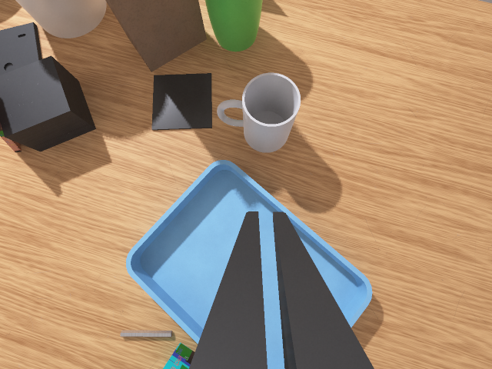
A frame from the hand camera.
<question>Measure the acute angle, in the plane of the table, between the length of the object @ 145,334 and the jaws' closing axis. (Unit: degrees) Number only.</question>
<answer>1</answer>
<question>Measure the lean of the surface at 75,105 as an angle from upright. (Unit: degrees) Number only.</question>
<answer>0</answer>
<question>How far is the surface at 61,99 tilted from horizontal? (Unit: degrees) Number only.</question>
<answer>1</answer>
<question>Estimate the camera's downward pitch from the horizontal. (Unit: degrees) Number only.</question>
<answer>79</answer>
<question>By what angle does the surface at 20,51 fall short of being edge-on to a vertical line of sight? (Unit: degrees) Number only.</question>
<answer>90</answer>
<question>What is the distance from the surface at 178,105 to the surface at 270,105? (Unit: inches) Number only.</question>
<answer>6</answer>
